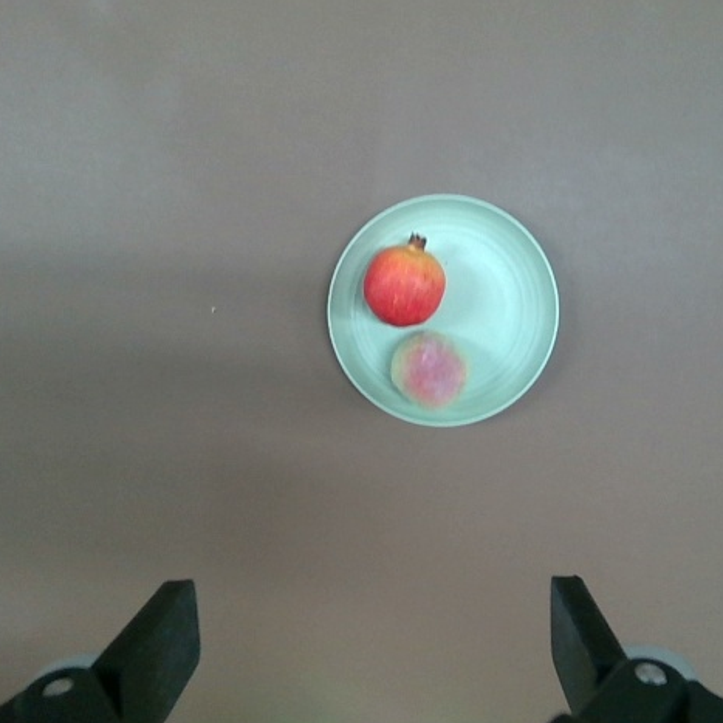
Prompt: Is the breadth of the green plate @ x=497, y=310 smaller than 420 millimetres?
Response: yep

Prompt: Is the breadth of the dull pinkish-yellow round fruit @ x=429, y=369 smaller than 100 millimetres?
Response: yep

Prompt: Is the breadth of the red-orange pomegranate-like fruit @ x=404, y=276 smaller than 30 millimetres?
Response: nope

